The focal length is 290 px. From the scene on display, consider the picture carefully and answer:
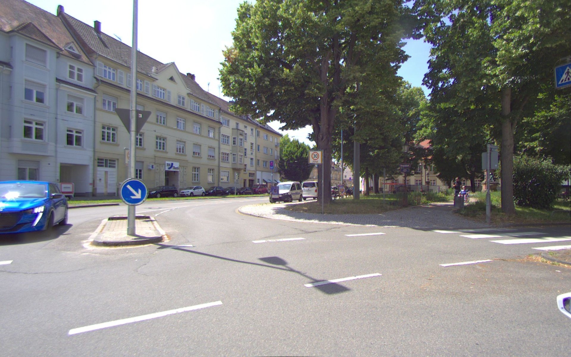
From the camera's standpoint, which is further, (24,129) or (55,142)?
(24,129)

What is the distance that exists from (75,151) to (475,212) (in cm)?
3455

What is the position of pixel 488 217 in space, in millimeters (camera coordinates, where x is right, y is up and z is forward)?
(9072, -1622, 13243)

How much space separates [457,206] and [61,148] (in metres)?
33.7

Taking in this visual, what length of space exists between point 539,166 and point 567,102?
387 cm

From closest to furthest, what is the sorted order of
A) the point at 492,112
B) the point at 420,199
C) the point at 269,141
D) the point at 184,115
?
1. the point at 492,112
2. the point at 420,199
3. the point at 184,115
4. the point at 269,141

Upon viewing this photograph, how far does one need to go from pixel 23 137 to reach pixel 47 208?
23659 mm

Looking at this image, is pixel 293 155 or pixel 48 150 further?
pixel 293 155

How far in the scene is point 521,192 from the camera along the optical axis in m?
18.7

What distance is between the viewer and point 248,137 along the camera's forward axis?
61.6 metres

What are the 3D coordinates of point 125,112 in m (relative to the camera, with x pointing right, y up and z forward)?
(-19.30, 7.76, 34.82)

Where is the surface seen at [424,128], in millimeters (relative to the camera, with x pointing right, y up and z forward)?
(17596, 6447, 37752)

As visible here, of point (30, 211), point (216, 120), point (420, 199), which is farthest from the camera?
point (216, 120)

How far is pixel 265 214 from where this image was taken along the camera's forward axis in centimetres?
1358

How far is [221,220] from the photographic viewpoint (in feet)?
35.6

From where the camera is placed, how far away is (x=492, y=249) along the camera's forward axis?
7.30 m

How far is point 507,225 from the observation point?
473 inches

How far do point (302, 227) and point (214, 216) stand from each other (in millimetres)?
4144

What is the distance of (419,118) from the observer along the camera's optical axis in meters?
39.9

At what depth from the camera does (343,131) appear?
25728 mm

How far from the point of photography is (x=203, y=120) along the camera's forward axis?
48151 millimetres

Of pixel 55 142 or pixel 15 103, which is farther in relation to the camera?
pixel 55 142

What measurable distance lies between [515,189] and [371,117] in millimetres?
11271
